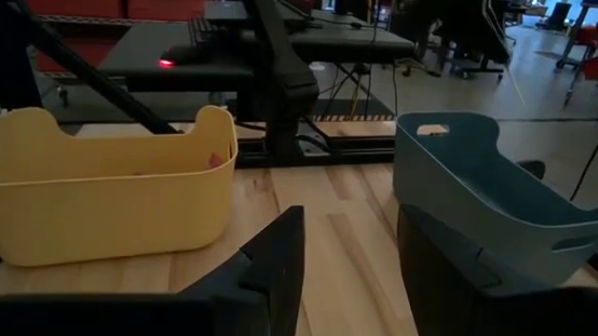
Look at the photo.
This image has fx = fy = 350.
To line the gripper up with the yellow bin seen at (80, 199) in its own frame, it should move 22.9 cm left and 9.7 cm down.
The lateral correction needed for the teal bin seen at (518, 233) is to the right.
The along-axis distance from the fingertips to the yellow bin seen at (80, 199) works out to 20.0 cm.
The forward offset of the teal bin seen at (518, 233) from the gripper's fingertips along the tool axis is 19.3 cm.
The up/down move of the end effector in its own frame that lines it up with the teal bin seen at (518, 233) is 13.0 cm down.
